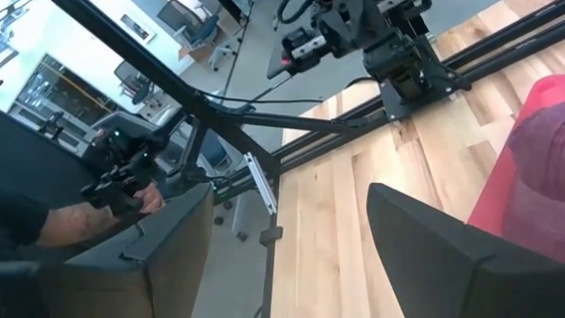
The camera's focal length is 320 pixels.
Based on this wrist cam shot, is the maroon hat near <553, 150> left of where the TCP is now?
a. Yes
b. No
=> b. No
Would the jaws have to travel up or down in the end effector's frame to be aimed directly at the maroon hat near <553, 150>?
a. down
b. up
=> a. down
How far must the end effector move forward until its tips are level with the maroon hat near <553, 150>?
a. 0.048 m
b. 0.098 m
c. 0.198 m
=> c. 0.198 m
